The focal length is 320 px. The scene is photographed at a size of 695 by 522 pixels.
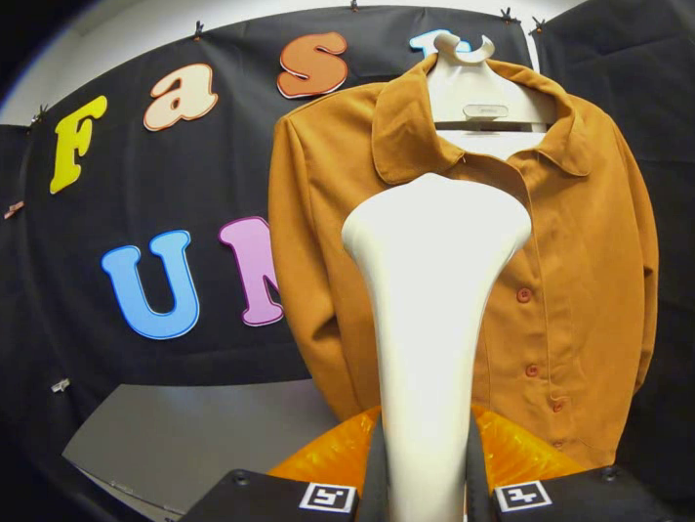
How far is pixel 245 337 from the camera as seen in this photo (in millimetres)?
807

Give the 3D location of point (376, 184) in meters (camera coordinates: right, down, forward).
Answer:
(0.023, -0.076, 0.270)

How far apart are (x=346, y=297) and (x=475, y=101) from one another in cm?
25.6

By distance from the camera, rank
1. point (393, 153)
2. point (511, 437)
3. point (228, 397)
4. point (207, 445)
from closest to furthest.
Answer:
point (511, 437) < point (393, 153) < point (207, 445) < point (228, 397)

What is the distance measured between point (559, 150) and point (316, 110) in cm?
23.9

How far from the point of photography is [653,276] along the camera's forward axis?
0.26m

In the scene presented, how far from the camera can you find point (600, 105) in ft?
1.97

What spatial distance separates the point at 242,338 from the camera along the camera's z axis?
31.74 inches

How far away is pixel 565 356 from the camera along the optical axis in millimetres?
267

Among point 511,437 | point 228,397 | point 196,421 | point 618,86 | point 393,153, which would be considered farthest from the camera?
point 618,86

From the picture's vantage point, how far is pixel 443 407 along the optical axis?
0.10 metres

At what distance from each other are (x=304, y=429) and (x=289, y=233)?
25.3 centimetres

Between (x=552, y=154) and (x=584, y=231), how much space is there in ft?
0.32

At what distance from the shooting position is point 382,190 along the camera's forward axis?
27.0 cm

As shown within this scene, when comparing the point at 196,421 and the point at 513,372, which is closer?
the point at 513,372

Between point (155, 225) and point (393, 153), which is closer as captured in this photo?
point (393, 153)

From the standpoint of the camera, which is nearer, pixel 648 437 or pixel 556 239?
pixel 556 239

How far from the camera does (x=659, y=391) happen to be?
451 millimetres

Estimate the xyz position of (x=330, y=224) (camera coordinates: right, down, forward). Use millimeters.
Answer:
(-15, -36, 274)

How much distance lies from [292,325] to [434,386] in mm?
196

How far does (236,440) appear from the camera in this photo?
1.043ft

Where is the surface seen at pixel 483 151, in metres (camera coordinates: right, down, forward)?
(0.117, -0.116, 0.253)

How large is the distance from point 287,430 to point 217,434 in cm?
10.4
